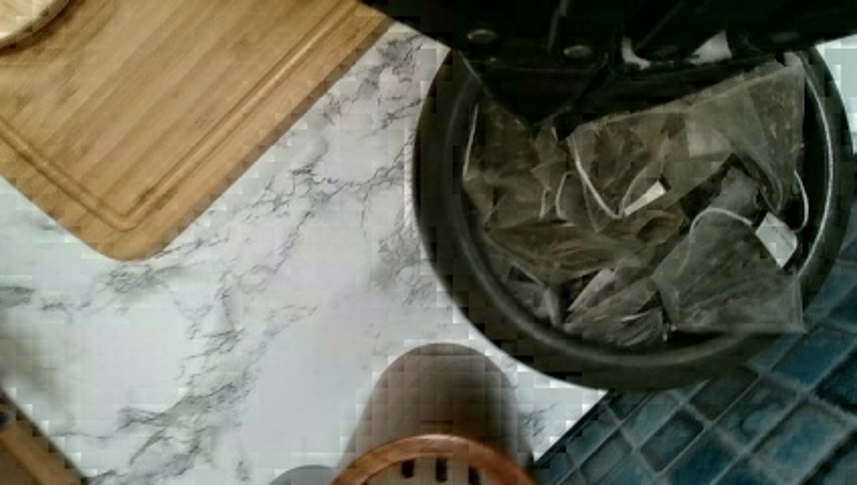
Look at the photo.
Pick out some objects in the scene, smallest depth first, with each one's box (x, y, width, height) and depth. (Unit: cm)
- mesh tea bag: [689, 57, 115, 155]; 20.3 cm
- mesh tea bag: [568, 103, 164, 127]; 20.7 cm
- mesh tea bag: [653, 170, 151, 163]; 20.8 cm
- mesh tea bag: [532, 125, 36, 95]; 21.9 cm
- mesh tea bag: [564, 277, 103, 71]; 22.0 cm
- mesh tea bag: [487, 224, 158, 61]; 22.0 cm
- black round bowl: [414, 51, 441, 339]; 22.3 cm
- mesh tea bag: [487, 178, 59, 50]; 22.4 cm
- mesh tea bag: [475, 97, 65, 91]; 22.5 cm
- mesh tea bag: [505, 281, 57, 44]; 22.6 cm
- brown slotted container: [334, 344, 200, 141]; 24.5 cm
- wooden cutting board: [0, 0, 386, 261]; 34.6 cm

